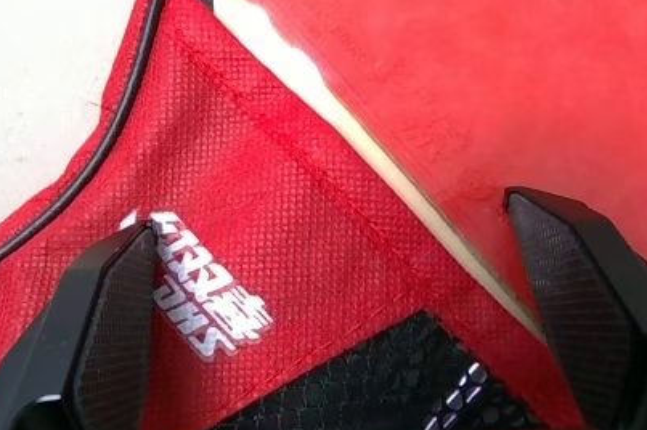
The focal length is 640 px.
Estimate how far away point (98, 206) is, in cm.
14.7
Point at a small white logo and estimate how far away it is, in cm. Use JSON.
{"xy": [201, 283], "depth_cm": 14.4}
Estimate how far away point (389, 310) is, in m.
0.146
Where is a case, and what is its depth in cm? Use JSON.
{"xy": [249, 222], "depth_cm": 14.5}
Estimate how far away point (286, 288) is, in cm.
14.4
